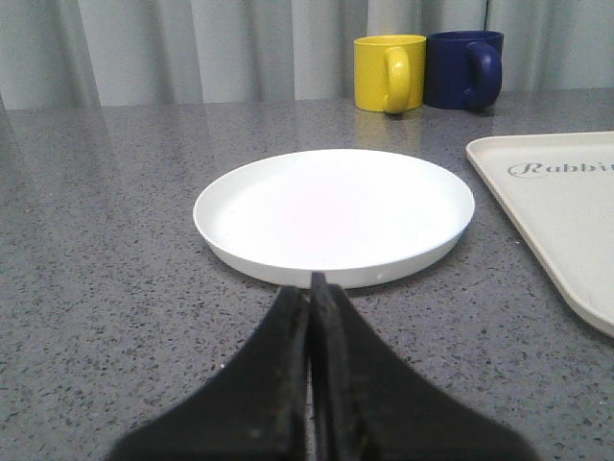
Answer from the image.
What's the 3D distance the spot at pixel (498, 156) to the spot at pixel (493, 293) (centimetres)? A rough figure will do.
21 centimetres.

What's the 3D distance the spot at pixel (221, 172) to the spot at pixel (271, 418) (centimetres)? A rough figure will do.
38 centimetres.

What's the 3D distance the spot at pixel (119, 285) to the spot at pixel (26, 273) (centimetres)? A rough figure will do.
7 centimetres.

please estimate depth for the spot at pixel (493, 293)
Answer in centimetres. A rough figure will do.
24 centimetres.

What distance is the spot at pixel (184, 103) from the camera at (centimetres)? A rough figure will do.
70 centimetres.

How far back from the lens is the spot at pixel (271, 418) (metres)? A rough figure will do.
0.06 metres.

